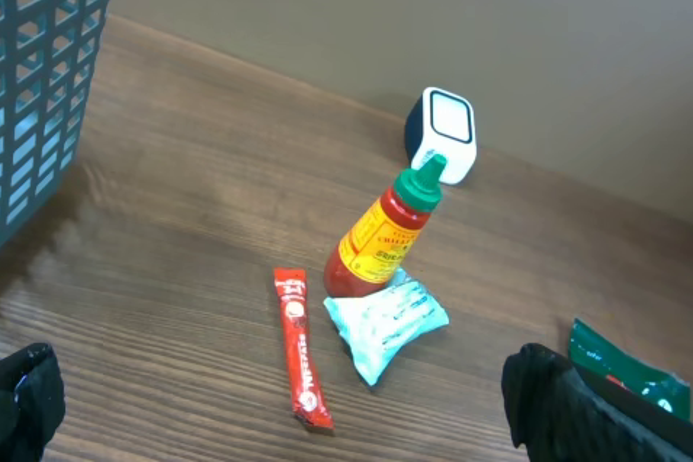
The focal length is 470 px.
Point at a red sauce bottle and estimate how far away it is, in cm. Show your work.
Location: (371, 250)
Edge pixels: (366, 212), (413, 243)
Apparent size = sqrt((413 - 366)^2 + (243 - 212)^2) = 56 px
Physical size: about 5.1 cm
Distance = focal length * physical size / apparent size = 470 * 5.1 / 56 = 42.8 cm
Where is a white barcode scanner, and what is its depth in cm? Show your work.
Location: (439, 125)
Edge pixels: (409, 118), (475, 151)
Apparent size = sqrt((475 - 409)^2 + (151 - 118)^2) = 74 px
Physical size: about 11.0 cm
Distance = focal length * physical size / apparent size = 470 * 11.0 / 74 = 69.9 cm
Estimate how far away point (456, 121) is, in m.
0.700
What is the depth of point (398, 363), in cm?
45.4
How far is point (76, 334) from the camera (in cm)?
36.7
